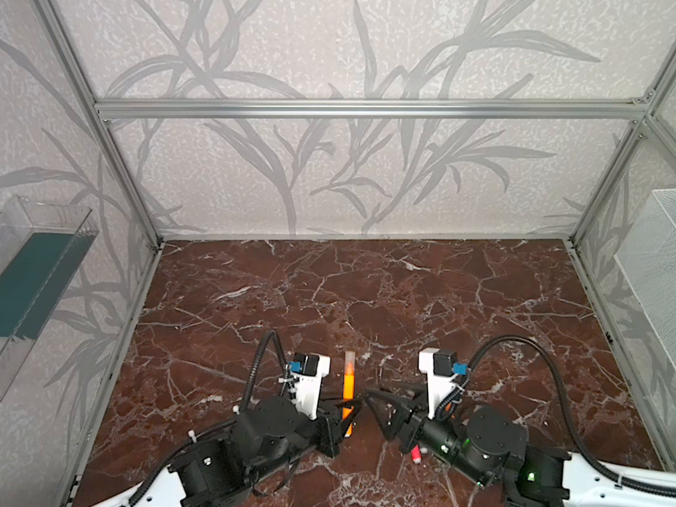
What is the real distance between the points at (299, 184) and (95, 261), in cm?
51.2
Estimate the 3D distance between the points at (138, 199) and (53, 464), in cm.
62.6
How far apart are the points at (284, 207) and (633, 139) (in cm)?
85.3
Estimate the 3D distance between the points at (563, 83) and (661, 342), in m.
0.563
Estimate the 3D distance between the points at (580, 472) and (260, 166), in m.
0.911
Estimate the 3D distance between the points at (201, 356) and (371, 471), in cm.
44.9
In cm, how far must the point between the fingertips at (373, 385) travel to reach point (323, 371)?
8.6
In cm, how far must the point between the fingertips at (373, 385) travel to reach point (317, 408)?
9.8
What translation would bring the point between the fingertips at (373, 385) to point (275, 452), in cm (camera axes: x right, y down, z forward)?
-13.0, 5.6, -12.3
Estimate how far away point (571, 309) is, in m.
1.090
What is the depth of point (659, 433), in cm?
93.7
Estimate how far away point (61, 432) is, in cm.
88.3
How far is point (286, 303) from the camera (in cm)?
110.2
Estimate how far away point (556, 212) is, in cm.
122.9
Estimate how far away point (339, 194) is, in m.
1.176
